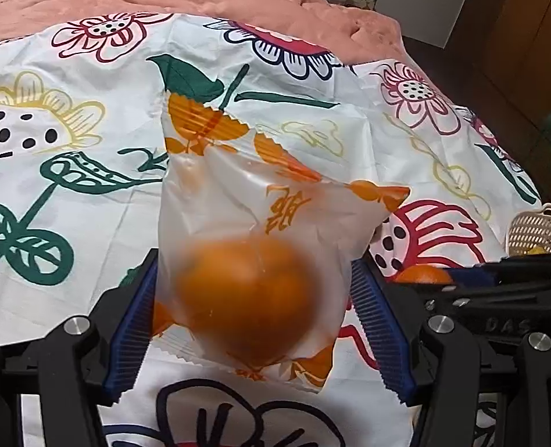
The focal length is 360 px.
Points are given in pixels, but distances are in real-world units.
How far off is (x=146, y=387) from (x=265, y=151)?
0.116 m

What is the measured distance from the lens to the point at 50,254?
0.155 metres

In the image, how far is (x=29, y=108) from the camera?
0.371 m

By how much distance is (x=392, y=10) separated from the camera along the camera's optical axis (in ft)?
9.055

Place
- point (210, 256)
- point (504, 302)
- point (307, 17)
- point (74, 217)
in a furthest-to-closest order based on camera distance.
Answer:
point (307, 17) → point (74, 217) → point (504, 302) → point (210, 256)

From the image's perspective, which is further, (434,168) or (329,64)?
(329,64)

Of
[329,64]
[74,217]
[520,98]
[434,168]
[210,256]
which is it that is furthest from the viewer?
[520,98]

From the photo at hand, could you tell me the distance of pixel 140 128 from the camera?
0.389 meters

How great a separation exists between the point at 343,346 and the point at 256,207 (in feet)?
0.473

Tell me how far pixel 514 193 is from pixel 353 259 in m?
0.552

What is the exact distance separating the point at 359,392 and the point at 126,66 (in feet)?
1.534

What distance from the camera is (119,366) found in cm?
7.0

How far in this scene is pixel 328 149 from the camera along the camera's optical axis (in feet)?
1.049

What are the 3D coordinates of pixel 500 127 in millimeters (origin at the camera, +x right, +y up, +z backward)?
(1513, 573, -1984)

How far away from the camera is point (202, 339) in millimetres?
99

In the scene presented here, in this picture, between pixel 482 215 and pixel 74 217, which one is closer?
pixel 74 217

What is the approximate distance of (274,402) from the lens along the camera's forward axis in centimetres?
16.0

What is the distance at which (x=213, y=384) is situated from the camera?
0.154 meters

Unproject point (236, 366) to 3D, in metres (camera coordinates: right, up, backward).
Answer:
(-0.011, -0.044, -0.103)

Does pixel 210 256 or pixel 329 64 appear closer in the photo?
pixel 210 256

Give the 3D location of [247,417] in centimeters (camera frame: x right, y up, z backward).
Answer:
(-1.1, -9.1, -14.9)

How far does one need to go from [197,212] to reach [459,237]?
0.264m

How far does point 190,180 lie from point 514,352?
100mm
